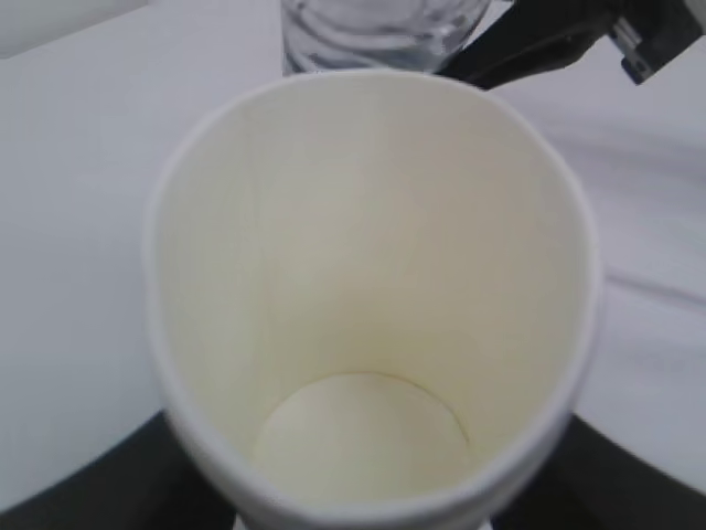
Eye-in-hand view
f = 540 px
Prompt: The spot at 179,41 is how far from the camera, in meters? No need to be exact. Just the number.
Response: 0.45

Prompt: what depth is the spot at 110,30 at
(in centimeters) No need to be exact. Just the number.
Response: 46

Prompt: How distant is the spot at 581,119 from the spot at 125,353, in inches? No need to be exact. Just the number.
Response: 13

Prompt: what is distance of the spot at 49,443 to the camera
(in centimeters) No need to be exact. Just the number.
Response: 18

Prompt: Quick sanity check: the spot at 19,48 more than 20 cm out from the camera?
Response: yes

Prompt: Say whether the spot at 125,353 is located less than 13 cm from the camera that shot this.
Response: no

